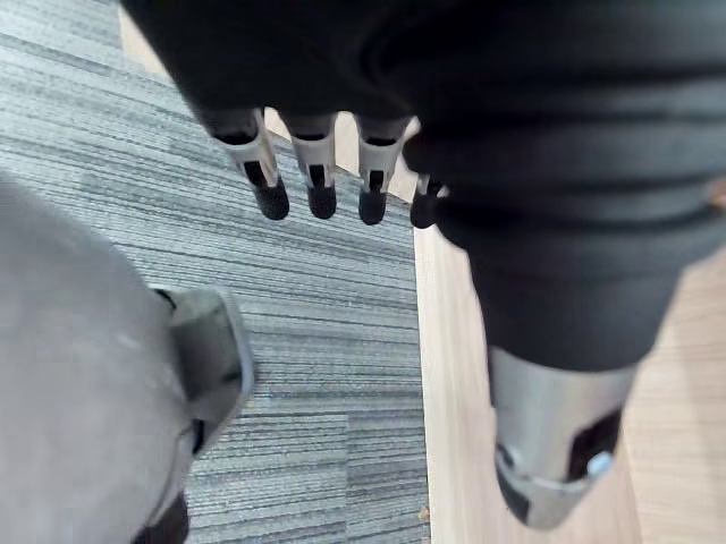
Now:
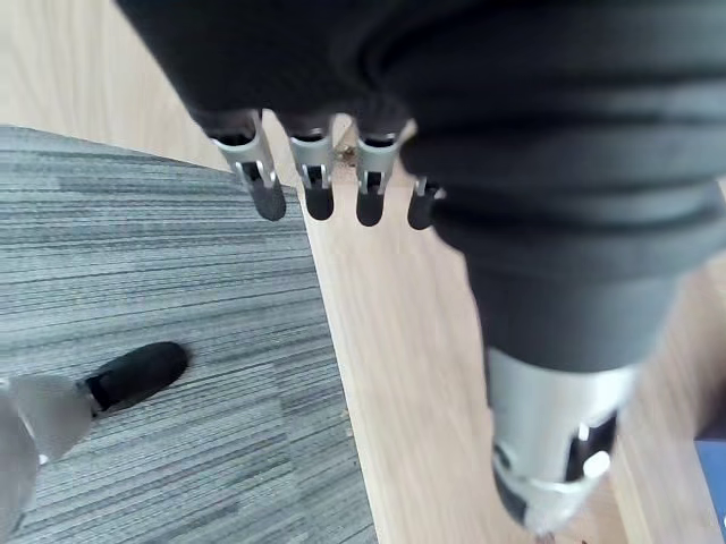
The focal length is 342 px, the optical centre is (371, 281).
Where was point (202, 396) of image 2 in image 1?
[254, 439]
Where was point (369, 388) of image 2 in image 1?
[468, 485]
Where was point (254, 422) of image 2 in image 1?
[310, 494]
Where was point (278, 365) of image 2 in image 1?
[353, 420]
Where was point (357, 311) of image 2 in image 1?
[466, 372]
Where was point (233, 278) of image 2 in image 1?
[324, 294]
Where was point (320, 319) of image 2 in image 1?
[414, 370]
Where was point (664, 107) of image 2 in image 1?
on the gripper
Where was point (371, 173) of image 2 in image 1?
on the gripper
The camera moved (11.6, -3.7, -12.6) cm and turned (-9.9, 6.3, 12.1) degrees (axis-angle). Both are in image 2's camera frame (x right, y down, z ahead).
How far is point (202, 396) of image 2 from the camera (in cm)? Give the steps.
Same point in image 1: (254, 439)
Lens distortion: small
With the camera's turn undone = (254, 439) rotated by (9.9, -6.3, -12.1) degrees = (249, 400)
Parallax in x = 249 - 202 = 47 px
Pixels from centre = 249 - 371 = -122 px
Depth = (focal length * move right - pixels from centre * move ahead) / parallax = (342 * 11.6 - (-122) * (-12.6)) / 47 = (3967.2 - 1537.2) / 47 = 2430 / 47 = 51.7 cm
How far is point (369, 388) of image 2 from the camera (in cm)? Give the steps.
Same point in image 1: (468, 485)
Lens distortion: small
With the camera's turn undone = (468, 485) rotated by (9.9, -6.3, -12.1) degrees = (453, 390)
Parallax in x = 453 - 369 = 84 px
Pixels from centre = 453 - 371 = 82 px
Depth = (focal length * move right - pixels from centre * move ahead) / parallax = (342 * 11.6 - 82 * (-12.6)) / 84 = (3967.2 - (-1033.2)) / 84 = 5000.4 / 84 = 59.5 cm
